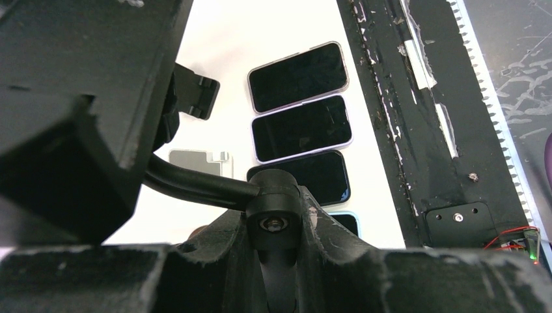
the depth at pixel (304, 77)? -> 41.7 centimetres
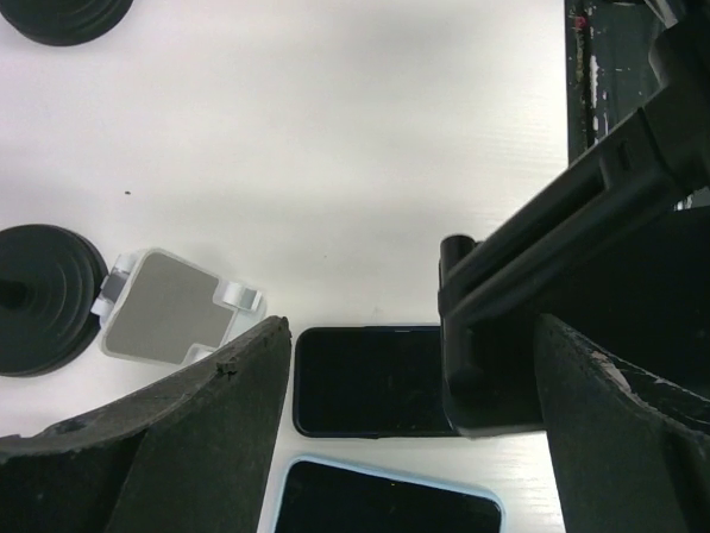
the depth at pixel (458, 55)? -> 41.4 centimetres
